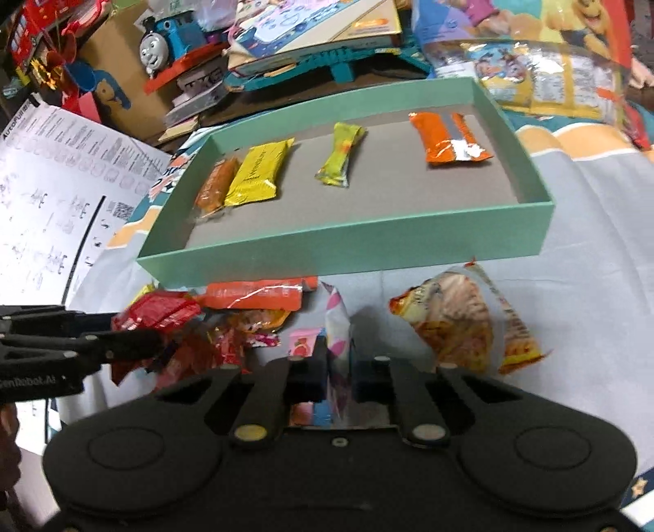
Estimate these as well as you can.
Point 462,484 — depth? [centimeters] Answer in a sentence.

The distance from the camera to point 462,484 is 4.0 cm.

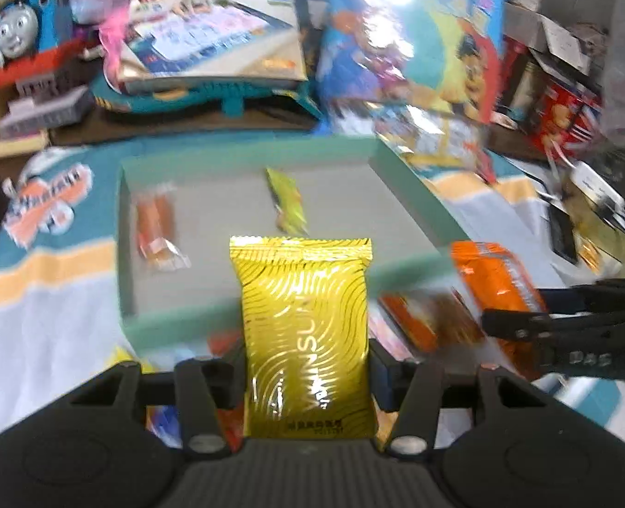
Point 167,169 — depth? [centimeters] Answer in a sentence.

The distance from the camera to point 167,169 is 41.2 cm.

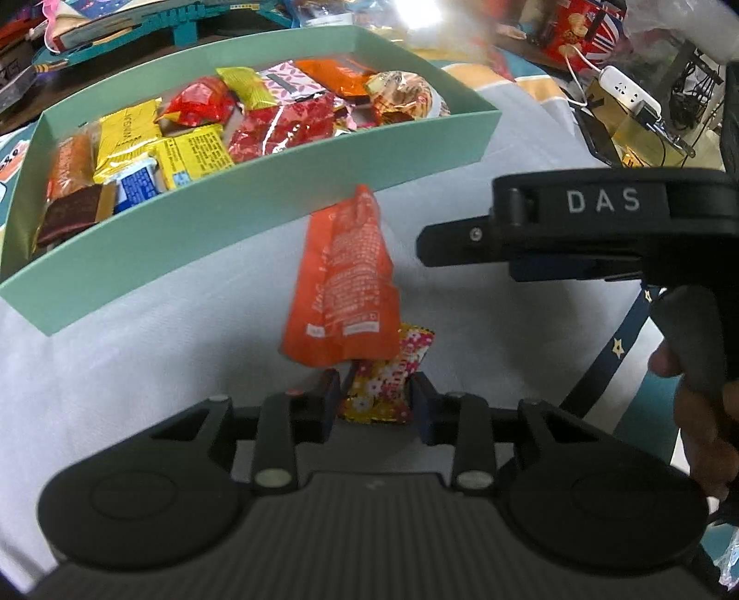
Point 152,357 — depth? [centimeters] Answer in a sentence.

The distance from the camera to point 152,357 is 15.8 cm.

